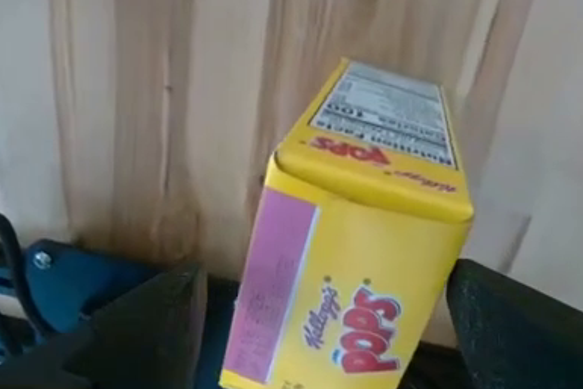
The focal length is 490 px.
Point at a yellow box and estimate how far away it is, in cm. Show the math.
Location: (365, 214)
Opposite edges: (258, 212), (446, 276)
Span in pixels = √((446 - 258)² + (276 - 212)²) = 199 px
Physical span ≈ 4.3 cm
Depth = focal length · physical span / span in pixels = 490 · 4.3 / 199 = 10.6 cm
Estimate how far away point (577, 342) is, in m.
0.069
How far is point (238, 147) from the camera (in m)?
0.234
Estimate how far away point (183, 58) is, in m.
0.220
